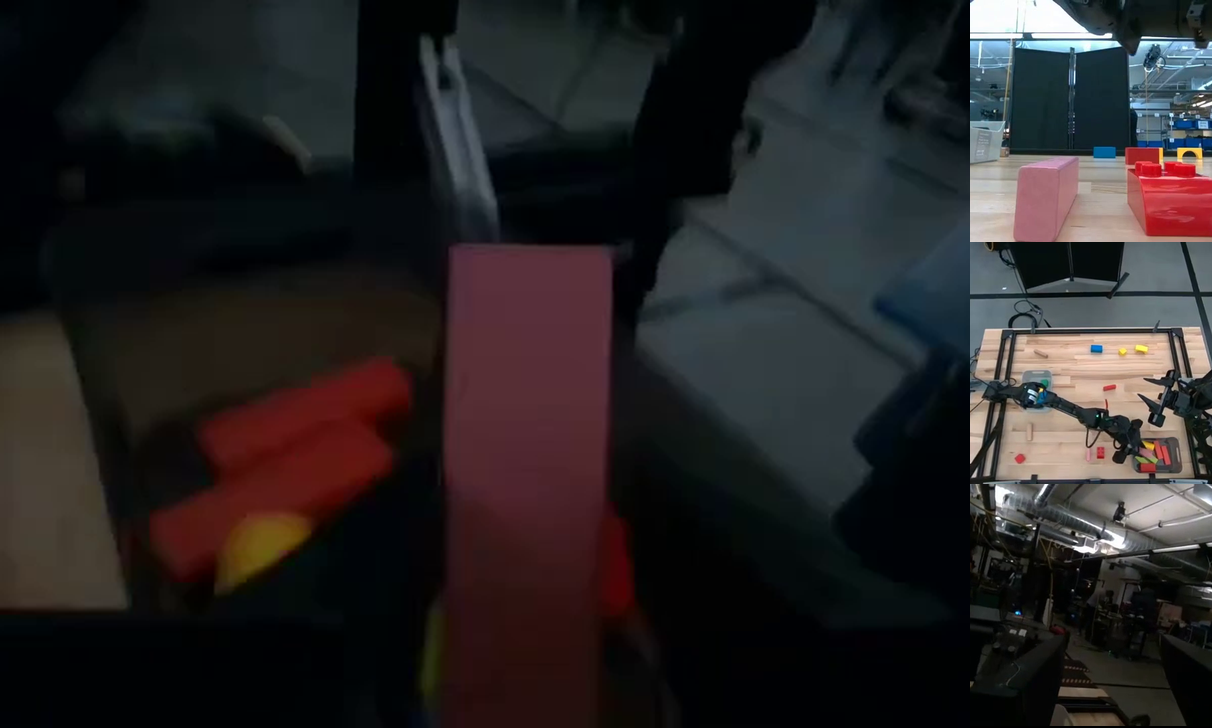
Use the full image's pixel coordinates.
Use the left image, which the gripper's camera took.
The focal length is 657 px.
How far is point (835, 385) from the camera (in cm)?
183.6
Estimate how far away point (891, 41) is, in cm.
428.3
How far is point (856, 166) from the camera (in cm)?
331.0
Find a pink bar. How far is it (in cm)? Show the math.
Position in the image: (530, 466)
Opposite edges: (445, 484), (605, 488)
Size in the image = √((605 - 445)² + (488 - 484)²) = 160 px
True size ≈ 2.2 cm
Depth = focal length × true size / size in the image = 657 × 2.2 / 160 = 9.0 cm
